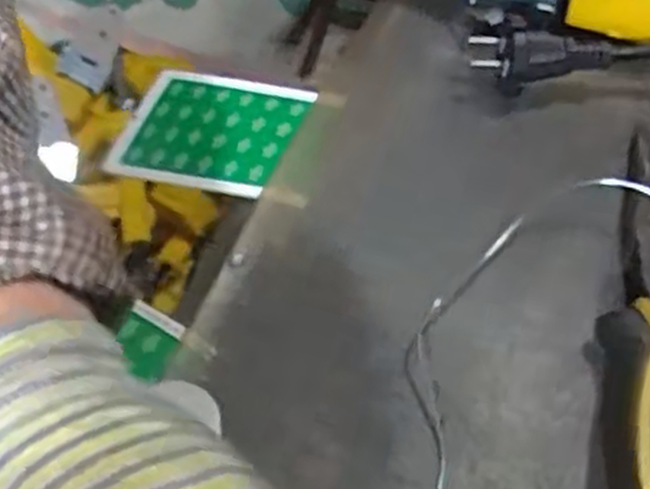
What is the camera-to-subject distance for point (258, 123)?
363 mm

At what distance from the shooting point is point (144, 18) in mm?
1637

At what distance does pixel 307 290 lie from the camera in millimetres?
306

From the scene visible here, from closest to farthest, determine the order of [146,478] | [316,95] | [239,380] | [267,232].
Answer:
[146,478] → [239,380] → [267,232] → [316,95]

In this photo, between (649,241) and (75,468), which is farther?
(649,241)

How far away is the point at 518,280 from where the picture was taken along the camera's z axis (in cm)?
31.0

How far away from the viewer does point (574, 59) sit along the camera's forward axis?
35.2cm

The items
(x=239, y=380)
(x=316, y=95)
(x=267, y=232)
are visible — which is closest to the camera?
(x=239, y=380)

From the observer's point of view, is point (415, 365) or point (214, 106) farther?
point (214, 106)

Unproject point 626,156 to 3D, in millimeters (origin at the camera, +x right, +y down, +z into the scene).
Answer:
(120, -35, 343)

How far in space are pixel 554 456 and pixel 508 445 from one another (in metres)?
0.015

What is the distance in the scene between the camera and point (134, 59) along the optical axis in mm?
1196

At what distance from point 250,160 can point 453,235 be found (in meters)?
0.090

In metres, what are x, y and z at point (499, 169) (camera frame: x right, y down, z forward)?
(0.068, -0.029, 0.335)

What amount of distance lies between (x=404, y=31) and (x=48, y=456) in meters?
0.266

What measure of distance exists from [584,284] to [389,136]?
3.78 inches

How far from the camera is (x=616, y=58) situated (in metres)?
0.350

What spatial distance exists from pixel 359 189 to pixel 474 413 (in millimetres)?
96

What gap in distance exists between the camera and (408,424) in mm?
281

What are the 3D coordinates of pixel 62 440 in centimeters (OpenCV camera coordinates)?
(-5.8, 4.3, 19.1)

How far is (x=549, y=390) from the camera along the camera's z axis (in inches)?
11.41

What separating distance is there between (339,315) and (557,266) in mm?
82

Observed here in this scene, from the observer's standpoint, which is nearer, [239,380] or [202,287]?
[239,380]
